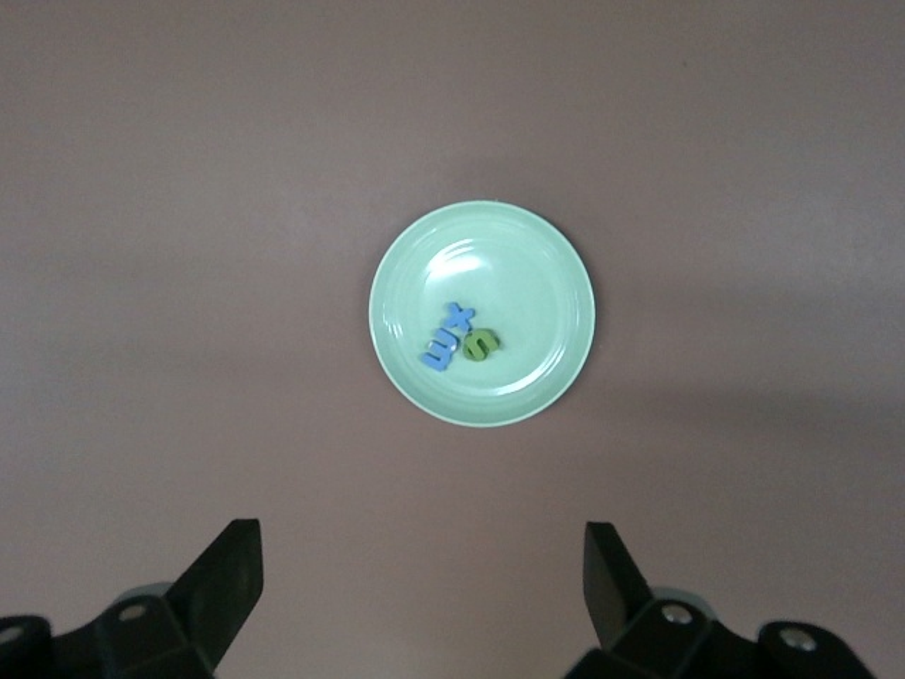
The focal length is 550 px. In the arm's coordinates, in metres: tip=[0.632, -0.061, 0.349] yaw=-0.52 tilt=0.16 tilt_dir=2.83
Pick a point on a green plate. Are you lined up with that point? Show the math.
Green plate: pixel (485, 255)
Going straight down, the gripper lands at: (504, 367)
Gap right in the picture ≈ -0.017 m
Gap up in the picture ≈ 0.102 m
Picture right, in the arm's axes = (cos(yaw), sin(yaw)) = (cos(-0.52), sin(-0.52)) = (0.868, -0.497)
Picture up, in the arm's axes = (-sin(yaw), cos(yaw)) = (0.497, 0.868)
Move = gap right · picture right + gap up · picture up = -0.017 · (0.868, -0.497) + 0.102 · (0.497, 0.868) = (0.036, 0.097) m
New position = tip + move = (0.632, -0.061) + (0.036, 0.097) = (0.668, 0.036) m
Distance to move = √(0.036² + 0.097²) = 0.103 m
Lined up (within 0.02 m)? 0.103 ≥ 0.02, so no
